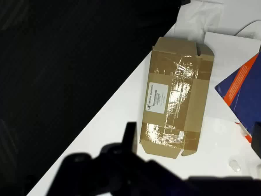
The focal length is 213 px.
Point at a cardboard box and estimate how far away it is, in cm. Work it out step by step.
Location: (175, 98)
Edge pixels: (164, 157), (185, 39)
Span in the image = √((185 - 164)² + (157 - 39)²) = 120 px
True span ≈ 31.1 cm
Depth = focal length · true span / span in the image = 213 · 31.1 / 120 = 55.2 cm
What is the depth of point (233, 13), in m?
0.534
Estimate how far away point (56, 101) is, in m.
1.355
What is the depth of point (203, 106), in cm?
52.9
